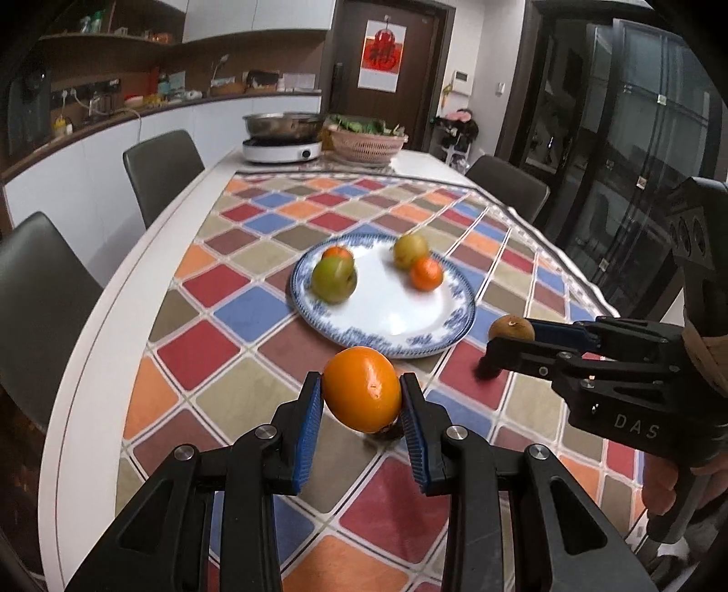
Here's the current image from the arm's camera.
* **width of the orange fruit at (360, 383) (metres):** 0.030
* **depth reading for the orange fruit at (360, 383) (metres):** 0.102
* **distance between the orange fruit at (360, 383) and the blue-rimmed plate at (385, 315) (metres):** 0.197
